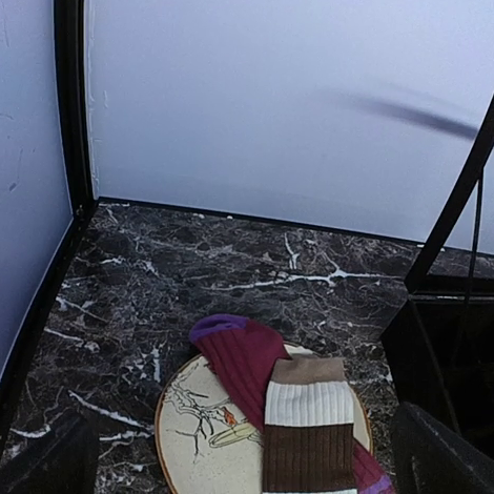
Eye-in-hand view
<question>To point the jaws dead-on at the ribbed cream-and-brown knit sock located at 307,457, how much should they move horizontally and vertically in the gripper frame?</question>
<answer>You'd move 5.9 cm right and 19.6 cm down.</answer>
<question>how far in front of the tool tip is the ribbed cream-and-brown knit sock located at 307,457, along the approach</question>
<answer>About 11.1 cm along the axis.</answer>
